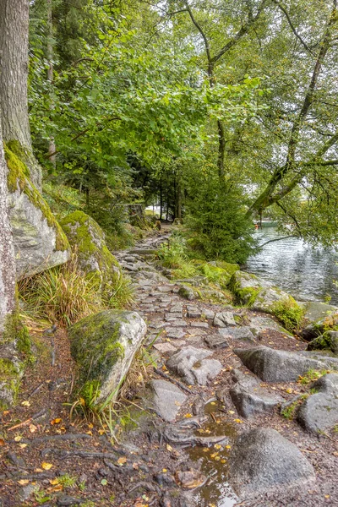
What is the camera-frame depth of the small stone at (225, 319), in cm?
517.2
